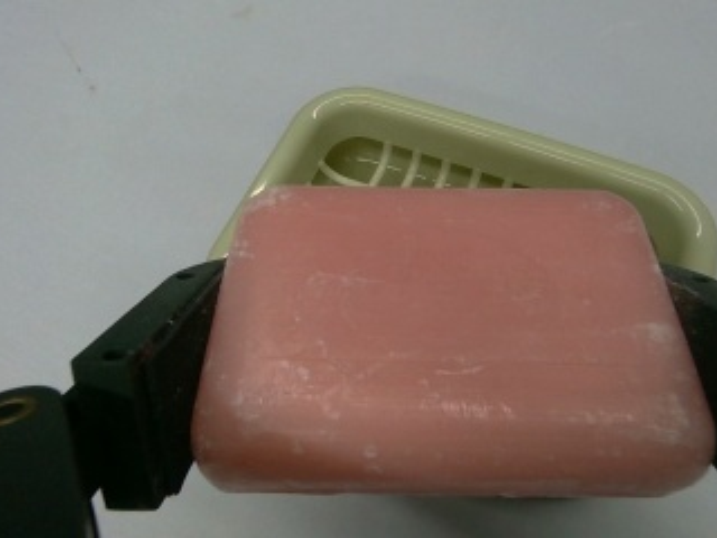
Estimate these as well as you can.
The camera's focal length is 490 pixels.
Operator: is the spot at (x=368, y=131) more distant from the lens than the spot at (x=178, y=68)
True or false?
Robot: false
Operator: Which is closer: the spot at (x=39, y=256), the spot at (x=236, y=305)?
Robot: the spot at (x=236, y=305)
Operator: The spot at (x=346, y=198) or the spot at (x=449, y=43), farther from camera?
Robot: the spot at (x=449, y=43)
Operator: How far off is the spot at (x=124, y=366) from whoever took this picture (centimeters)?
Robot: about 6.3 centimeters
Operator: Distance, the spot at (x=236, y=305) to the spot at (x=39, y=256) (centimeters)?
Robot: about 13.9 centimeters
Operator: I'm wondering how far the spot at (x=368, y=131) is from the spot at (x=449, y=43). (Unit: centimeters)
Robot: about 7.3 centimeters
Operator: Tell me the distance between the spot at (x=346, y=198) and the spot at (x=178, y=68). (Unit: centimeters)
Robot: about 15.8 centimeters
